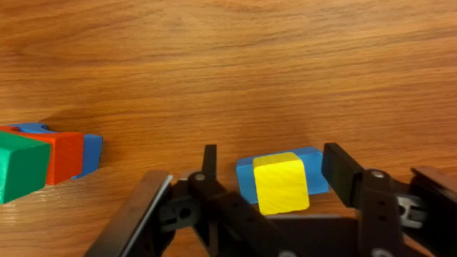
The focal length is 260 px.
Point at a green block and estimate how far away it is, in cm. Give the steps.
Position in the image: (24, 152)
Endpoints: (25, 137), (25, 195)
Span in pixels = 195 - 137 = 58 px
Physical span ≈ 3.3 cm
Distance from the camera = focal length × physical span / span in pixels = 260 × 3.3 / 58 = 14.8 cm
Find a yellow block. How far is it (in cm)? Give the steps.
Position in the image: (280, 177)
Endpoints: (256, 186), (305, 179)
Span in pixels = √((305 - 256)² + (186 - 179)²) = 49 px
Physical span ≈ 2.9 cm
Distance from the camera = focal length × physical span / span in pixels = 260 × 2.9 / 49 = 15.4 cm
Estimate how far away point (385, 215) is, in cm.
8.9
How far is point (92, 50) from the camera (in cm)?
21.5
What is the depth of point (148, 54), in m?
0.212
